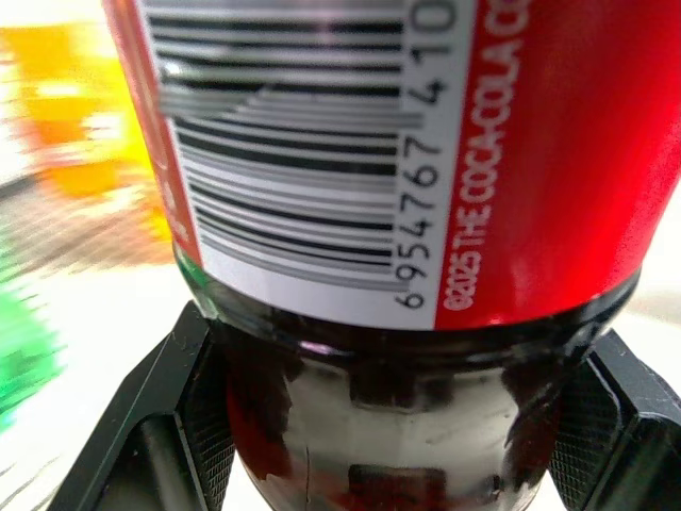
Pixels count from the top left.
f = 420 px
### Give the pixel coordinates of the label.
(404, 160)

